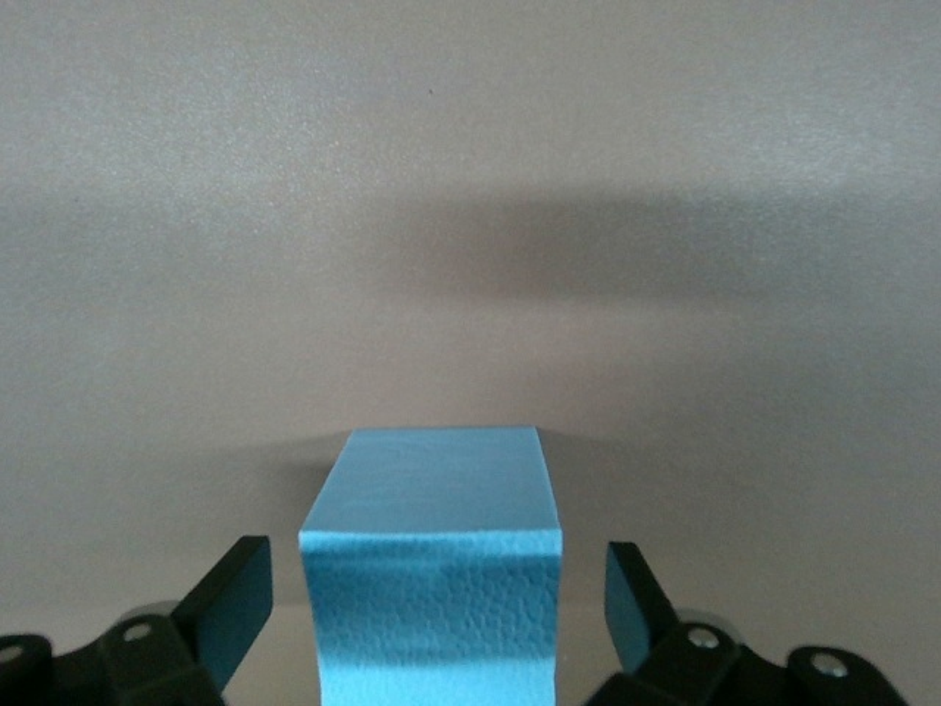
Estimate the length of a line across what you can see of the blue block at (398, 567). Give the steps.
Real size ≈ 5.6 cm
Edges: (303, 567), (560, 567)
Size in the image = 560 - 303 = 257 px
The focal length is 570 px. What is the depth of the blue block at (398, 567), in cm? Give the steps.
Depth = focal length × real size / size in the image = 570 × 5.6 / 257 = 12.4 cm
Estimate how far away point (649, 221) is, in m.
0.169
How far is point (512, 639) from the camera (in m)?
0.129
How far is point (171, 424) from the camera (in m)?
0.182
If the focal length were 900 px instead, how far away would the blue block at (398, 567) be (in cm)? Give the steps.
Depth = focal length × real size / size in the image = 900 × 5.6 / 257 = 19.6 cm
